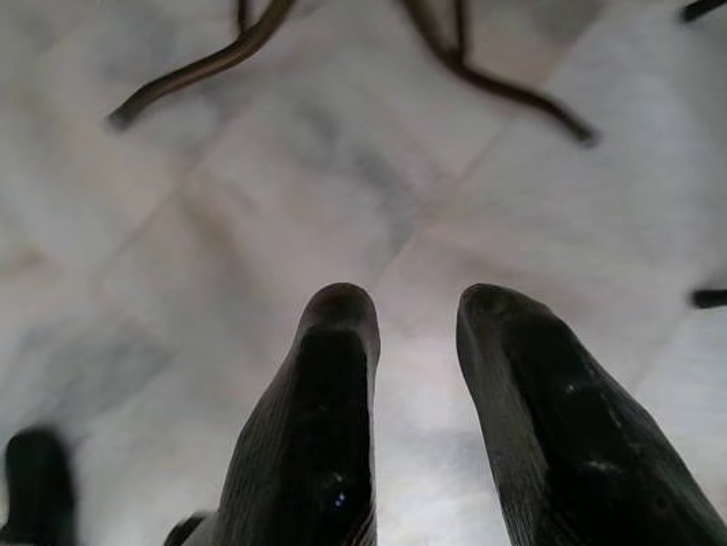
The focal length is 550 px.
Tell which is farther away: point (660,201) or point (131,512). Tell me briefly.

point (660,201)

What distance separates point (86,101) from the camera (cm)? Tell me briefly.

I'd estimate 83.0cm.

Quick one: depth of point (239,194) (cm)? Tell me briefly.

Point (239,194) sits about 74.9cm away.

